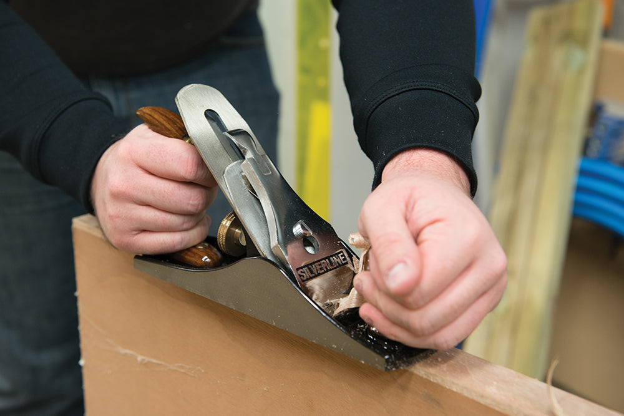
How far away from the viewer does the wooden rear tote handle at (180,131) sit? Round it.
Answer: About 0.52 m from the camera.
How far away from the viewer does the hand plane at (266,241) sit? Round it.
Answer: About 0.50 m from the camera.
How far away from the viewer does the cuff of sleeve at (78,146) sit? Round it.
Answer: About 0.56 m from the camera.
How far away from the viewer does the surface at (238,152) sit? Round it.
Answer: About 0.52 m from the camera.
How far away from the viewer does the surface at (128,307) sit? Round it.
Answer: About 0.58 m from the camera.
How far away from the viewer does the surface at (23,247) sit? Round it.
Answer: About 0.71 m from the camera.
